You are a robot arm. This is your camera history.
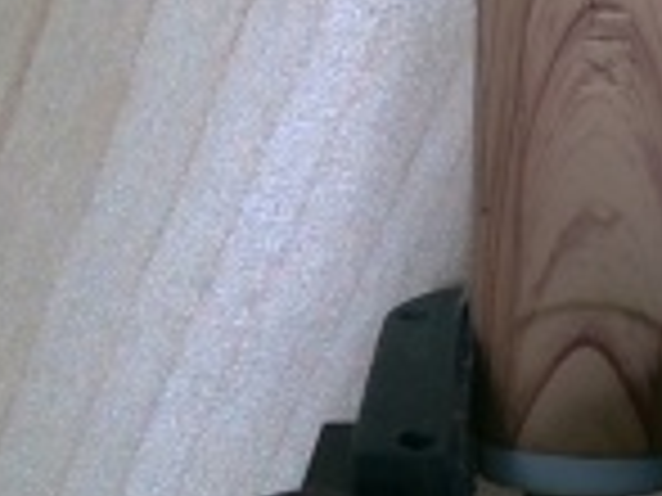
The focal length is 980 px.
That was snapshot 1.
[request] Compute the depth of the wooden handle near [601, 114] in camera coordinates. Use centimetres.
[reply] 7.8 cm
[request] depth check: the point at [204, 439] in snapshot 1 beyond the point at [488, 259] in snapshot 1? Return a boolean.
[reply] True
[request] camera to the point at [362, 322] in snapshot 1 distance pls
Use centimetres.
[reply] 10.9 cm
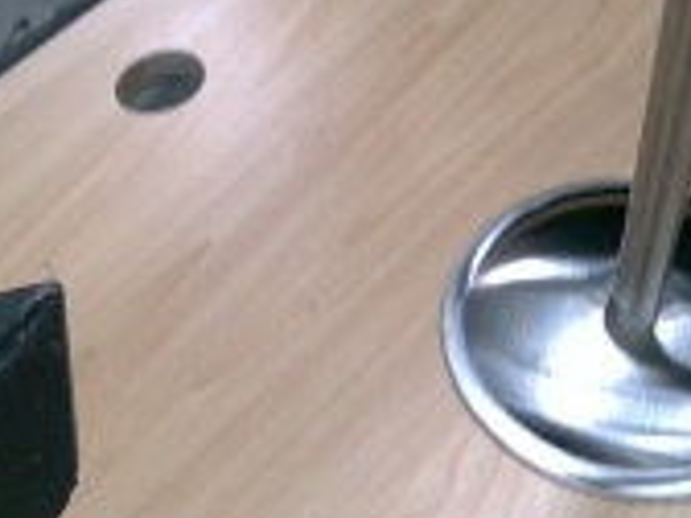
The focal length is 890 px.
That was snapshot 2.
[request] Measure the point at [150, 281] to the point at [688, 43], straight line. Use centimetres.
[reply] 24.9 cm
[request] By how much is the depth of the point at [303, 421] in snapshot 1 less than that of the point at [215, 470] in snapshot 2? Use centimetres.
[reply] 22.7 cm
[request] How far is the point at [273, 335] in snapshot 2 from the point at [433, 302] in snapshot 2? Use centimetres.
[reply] 6.8 cm
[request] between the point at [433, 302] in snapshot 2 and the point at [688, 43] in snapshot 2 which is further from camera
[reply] The point at [433, 302] in snapshot 2
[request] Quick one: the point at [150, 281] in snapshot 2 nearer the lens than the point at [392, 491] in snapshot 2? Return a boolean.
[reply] False
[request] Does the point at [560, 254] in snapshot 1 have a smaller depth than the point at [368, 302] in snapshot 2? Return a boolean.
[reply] True
